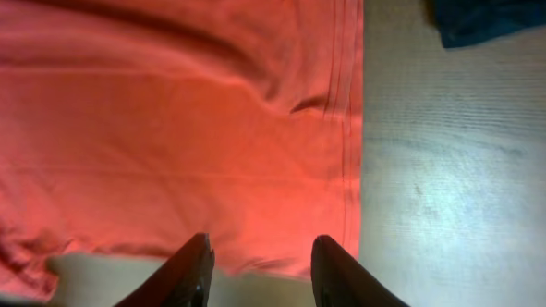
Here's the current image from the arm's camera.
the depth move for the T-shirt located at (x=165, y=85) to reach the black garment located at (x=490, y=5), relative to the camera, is closer
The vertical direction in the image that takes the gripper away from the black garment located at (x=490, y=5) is down.
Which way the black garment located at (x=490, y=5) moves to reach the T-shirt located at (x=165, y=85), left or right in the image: left.
